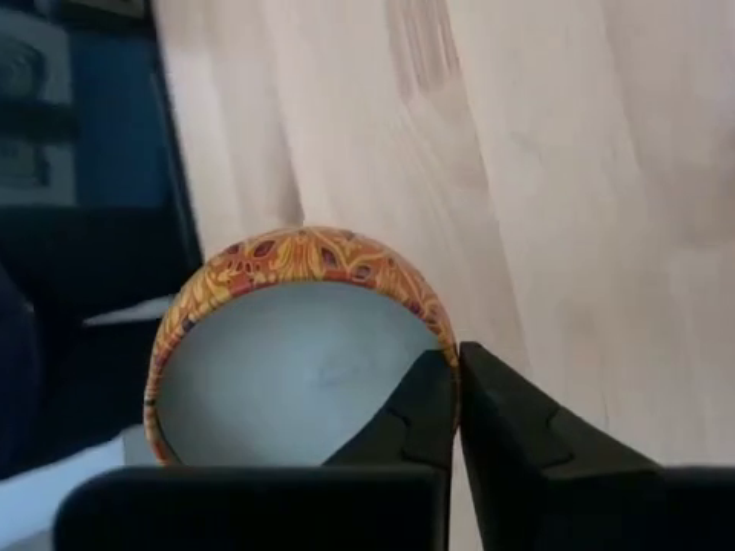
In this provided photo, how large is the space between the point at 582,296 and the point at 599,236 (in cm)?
1.9

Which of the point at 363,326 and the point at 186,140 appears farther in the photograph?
the point at 186,140

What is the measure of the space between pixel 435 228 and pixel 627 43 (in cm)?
8.3

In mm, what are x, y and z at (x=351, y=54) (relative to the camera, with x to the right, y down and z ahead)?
(-6, -90, 201)

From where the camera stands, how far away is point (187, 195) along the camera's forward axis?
30.1 centimetres

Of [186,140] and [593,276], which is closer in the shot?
[593,276]

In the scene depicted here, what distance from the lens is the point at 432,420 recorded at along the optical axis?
6.8cm

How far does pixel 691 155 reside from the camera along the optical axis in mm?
123

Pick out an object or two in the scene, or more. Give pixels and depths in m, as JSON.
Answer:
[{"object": "small orange-patterned cup", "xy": [297, 358], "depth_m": 0.113}]

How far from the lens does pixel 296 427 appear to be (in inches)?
4.56

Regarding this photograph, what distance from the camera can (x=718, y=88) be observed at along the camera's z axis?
117 millimetres

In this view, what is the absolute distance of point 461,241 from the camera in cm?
17.4

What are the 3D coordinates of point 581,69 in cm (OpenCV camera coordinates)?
(6.3, -6.0, 14.0)

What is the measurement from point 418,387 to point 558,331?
0.09 meters

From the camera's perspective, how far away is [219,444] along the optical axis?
0.371ft

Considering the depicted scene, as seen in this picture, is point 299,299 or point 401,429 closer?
point 401,429

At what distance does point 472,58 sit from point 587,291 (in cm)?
8.6

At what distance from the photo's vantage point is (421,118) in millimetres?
181
